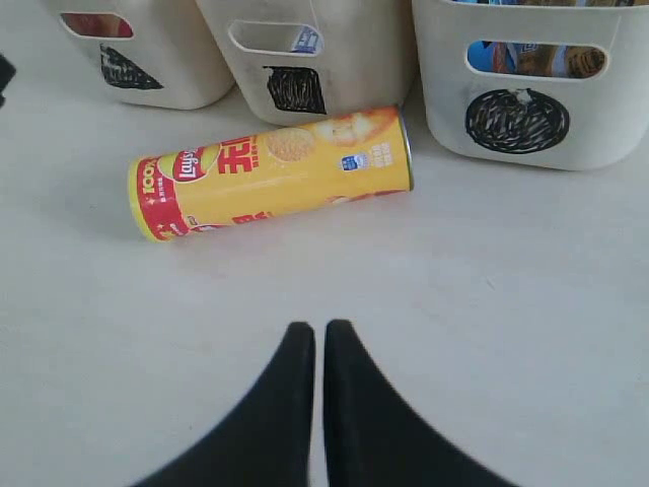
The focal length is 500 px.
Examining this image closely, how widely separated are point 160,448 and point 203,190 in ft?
0.582

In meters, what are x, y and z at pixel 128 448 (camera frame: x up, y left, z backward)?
(-0.147, 0.127, -0.329)

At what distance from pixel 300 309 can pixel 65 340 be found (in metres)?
0.187

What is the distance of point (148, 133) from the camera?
52.4 cm

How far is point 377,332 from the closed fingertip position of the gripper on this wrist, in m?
0.228

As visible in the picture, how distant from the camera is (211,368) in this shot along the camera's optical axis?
35.0 cm

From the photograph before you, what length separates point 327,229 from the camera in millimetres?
402

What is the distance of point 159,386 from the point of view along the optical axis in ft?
1.150

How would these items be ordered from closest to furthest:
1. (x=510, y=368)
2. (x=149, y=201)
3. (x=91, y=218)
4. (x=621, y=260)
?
(x=510, y=368)
(x=621, y=260)
(x=149, y=201)
(x=91, y=218)

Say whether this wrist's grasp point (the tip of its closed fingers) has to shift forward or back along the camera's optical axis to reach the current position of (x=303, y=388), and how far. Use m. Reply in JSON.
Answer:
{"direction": "back", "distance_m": 0.034}

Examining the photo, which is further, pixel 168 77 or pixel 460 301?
pixel 168 77

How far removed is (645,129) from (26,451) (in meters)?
0.512

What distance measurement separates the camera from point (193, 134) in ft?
1.666

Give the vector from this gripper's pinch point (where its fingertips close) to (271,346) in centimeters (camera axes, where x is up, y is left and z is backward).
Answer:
(-5.5, 3.5, -23.0)

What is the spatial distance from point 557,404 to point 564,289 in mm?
77

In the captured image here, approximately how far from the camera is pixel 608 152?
0.360 metres

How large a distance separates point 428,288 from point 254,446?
29.7 centimetres

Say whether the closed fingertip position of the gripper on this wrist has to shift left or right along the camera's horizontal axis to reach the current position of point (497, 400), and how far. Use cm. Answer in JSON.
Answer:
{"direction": "right", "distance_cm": 10.5}

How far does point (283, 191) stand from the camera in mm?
376

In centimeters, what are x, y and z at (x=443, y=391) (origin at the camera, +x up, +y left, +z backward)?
(-10.3, -7.4, -30.9)

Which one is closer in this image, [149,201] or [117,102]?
[149,201]

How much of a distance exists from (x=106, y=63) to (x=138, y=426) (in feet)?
1.126

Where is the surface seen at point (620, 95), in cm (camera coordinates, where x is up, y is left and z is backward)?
(7.9, -18.5, -31.3)

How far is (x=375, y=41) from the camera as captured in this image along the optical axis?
1.203ft

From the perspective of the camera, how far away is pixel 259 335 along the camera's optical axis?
0.358 m

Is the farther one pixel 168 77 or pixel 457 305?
pixel 168 77

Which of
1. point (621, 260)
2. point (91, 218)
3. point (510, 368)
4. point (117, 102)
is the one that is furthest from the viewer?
point (117, 102)
